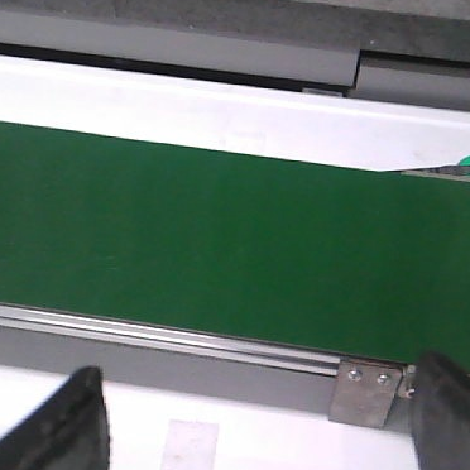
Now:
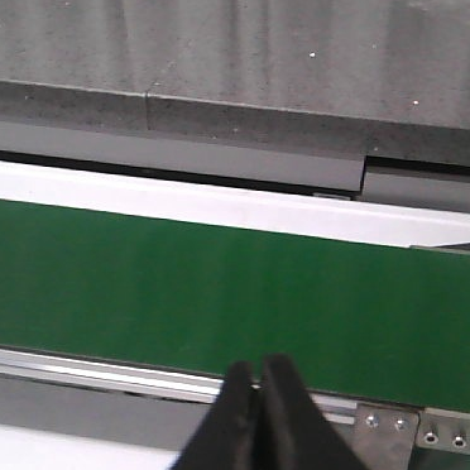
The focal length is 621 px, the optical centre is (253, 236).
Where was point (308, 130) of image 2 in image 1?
[297, 21]
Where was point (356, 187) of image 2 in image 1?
[350, 82]
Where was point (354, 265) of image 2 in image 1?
[342, 197]
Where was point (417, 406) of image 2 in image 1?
[400, 362]
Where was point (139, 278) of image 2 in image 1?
[111, 215]
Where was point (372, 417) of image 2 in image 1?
[354, 372]
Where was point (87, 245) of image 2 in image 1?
[53, 175]
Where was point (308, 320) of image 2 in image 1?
[291, 264]
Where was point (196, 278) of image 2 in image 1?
[172, 215]
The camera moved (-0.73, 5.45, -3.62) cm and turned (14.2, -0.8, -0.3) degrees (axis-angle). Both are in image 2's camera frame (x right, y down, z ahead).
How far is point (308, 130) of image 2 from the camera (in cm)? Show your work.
In image 1: (297, 21)
Lens distortion: small
Without the rotation = (297, 21) rotated by (-14.2, 0.8, 0.3) degrees = (304, 183)
Shift in y = 183 - 130 = 53 px
Pixels from centre = 183 - 236 = -53 px
Depth = (focal length · move down - pixels from centre · move ahead) / shift = (621 · 5.45 - (-53) · (-3.62)) / 53 = (3384.45 - 191.86) / 53 = 3192.59 / 53 = 60.2 cm
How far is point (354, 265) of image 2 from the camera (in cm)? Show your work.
In image 1: (342, 197)
Lens distortion: small
Without the rotation = (342, 197) rotated by (-14.2, 0.8, 0.3) degrees = (352, 353)
Shift in y = 353 - 265 = 88 px
Pixels from centre = 353 - 236 = 117 px
Depth = (focal length · move down - pixels from centre · move ahead) / shift = (621 · 5.45 - 117 · (-3.62)) / 88 = (3384.45 - (-423.54)) / 88 = 3807.99 / 88 = 43.3 cm
